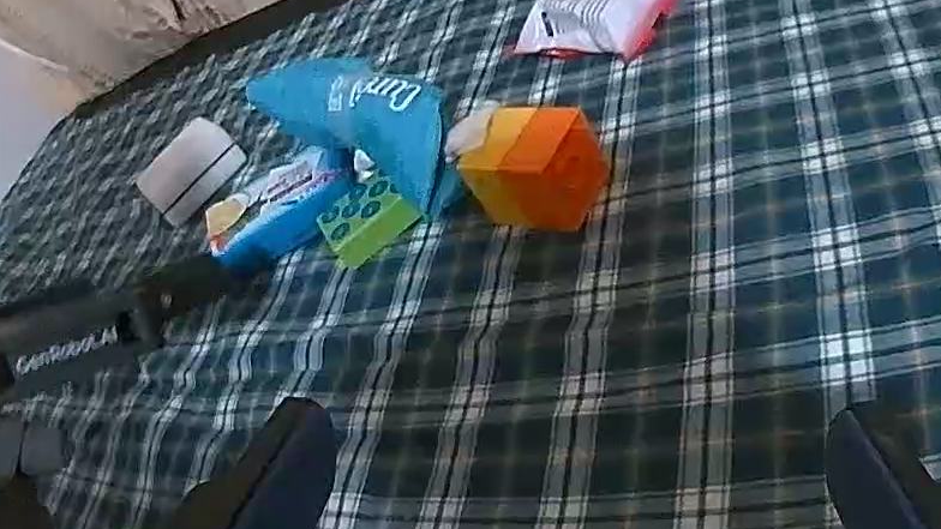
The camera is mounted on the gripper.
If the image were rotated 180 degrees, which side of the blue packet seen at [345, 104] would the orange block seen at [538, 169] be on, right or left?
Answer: left
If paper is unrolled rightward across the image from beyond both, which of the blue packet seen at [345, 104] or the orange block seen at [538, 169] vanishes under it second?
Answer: the orange block
